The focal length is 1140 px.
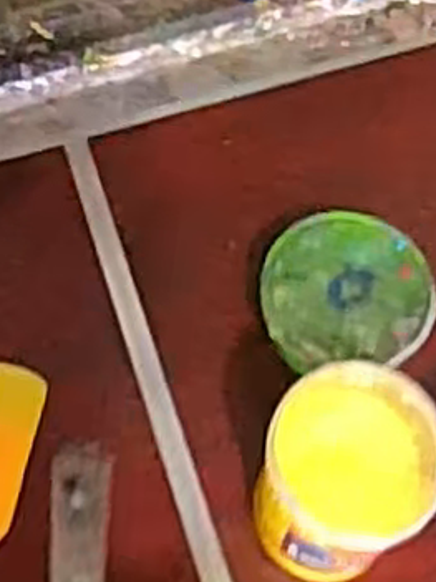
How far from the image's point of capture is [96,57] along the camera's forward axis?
1.607 m

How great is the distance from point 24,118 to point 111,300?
856 millimetres

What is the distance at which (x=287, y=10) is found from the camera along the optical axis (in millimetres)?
1662

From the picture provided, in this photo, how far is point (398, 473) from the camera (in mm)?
716

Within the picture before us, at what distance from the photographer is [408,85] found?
924 millimetres

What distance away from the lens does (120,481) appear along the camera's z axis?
0.788m

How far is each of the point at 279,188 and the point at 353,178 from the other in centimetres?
5.9

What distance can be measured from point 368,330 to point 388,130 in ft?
0.703

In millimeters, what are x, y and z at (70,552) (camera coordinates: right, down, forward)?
(-66, 116, 528)

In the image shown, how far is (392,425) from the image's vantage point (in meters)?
0.715

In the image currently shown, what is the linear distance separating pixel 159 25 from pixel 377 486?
3.330 feet

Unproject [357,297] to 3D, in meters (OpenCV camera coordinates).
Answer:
(0.094, 0.004, 0.783)

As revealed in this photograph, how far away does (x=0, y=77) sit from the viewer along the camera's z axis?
1557 millimetres

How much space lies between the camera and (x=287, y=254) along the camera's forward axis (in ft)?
2.594

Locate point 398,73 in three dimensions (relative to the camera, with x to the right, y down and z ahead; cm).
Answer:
(14.9, -17.8, 92.8)

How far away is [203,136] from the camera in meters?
0.894
